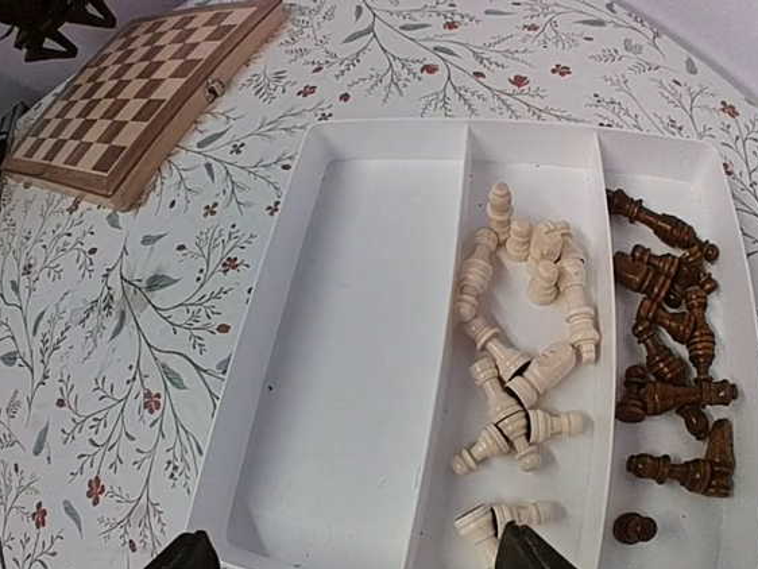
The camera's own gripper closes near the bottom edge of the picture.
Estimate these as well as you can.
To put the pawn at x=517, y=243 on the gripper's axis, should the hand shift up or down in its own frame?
up
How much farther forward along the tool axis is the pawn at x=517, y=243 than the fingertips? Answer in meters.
0.169 meters
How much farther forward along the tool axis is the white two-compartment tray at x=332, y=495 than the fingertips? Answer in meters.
0.101 meters
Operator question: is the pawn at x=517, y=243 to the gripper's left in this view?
no
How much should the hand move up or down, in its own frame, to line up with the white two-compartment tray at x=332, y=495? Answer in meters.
down by 0.087 meters
